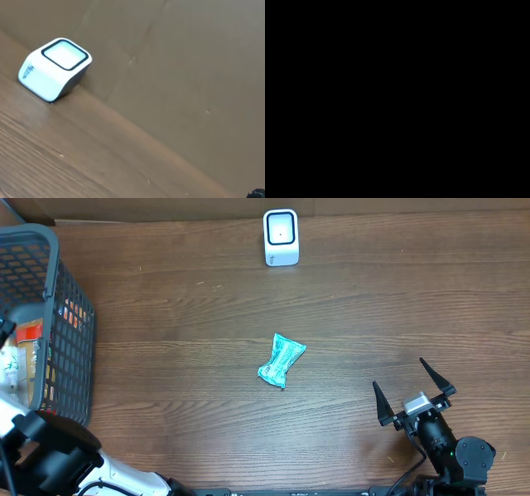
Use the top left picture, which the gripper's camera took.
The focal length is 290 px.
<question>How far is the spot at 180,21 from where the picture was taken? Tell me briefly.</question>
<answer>The spot at 180,21 sits about 24.0 inches away.</answer>
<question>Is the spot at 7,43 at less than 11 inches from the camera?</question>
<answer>No</answer>
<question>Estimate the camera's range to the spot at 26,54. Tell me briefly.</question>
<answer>Estimated at 26.1 inches.</answer>
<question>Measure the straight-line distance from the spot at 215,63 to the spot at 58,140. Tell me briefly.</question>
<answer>About 13.8 inches apart.</answer>
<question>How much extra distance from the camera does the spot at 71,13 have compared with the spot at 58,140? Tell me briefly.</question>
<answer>The spot at 71,13 is farther by 8.6 inches.</answer>
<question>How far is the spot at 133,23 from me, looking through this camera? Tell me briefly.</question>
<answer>The camera is 25.1 inches from the spot at 133,23.</answer>
